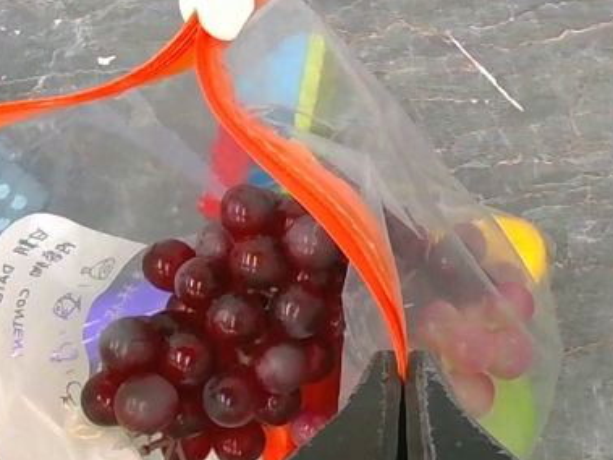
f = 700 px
Looking at this photo, what's the depth of the surface at <31, 63>?
~468mm.

Looking at this photo, what's the depth of the surface at <545, 151>?
~379mm.

Looking at this photo, what's the depth of the surface at <80, 86>?
~455mm.

Looking at this photo, what's the depth of the surface at <541, 81>?
~395mm.

Looking at this photo, what's the depth of the surface at <563, 370>?
~334mm.

Looking at this photo, what's the depth of the surface at <214, 400>?
~235mm.

